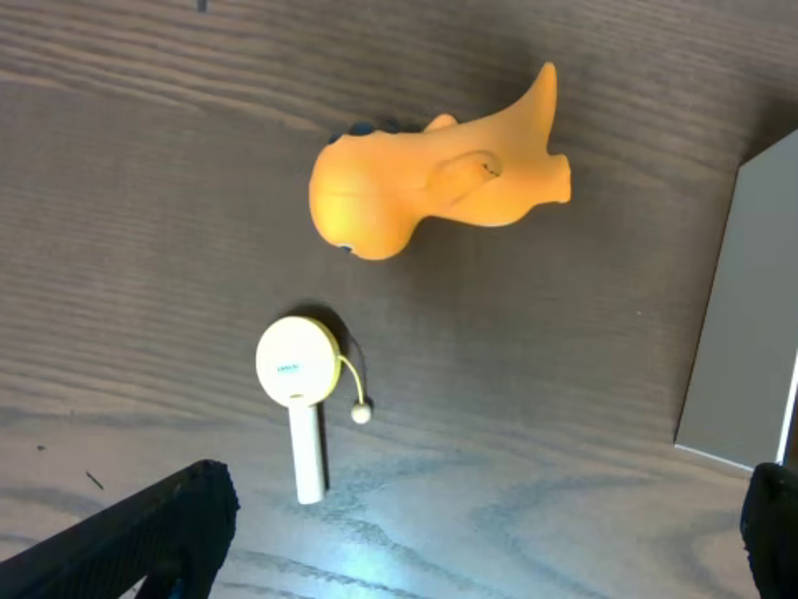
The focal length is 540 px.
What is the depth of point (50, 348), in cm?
30.4
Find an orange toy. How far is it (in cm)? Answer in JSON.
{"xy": [471, 172], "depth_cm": 25.8}
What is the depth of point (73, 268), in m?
0.311
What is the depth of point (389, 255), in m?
0.295
